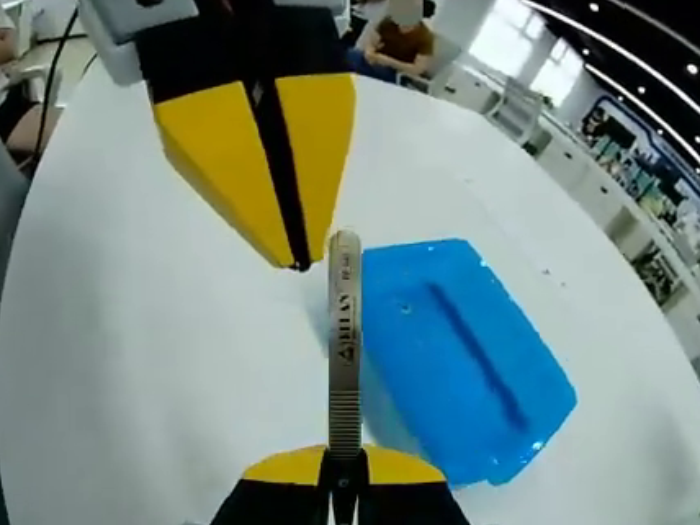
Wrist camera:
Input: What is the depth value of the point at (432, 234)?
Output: 0.368 m
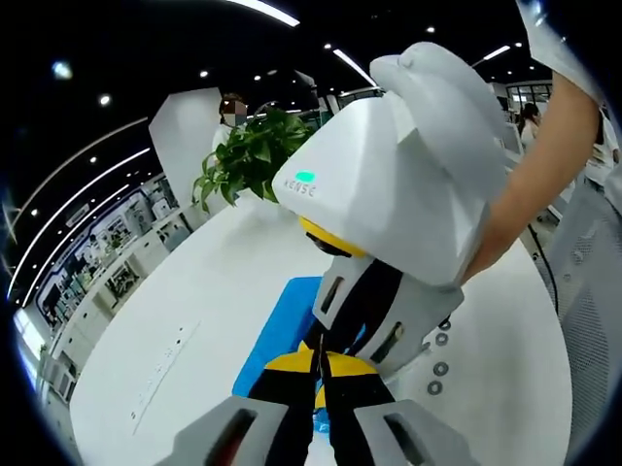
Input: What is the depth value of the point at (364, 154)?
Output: 0.046 m
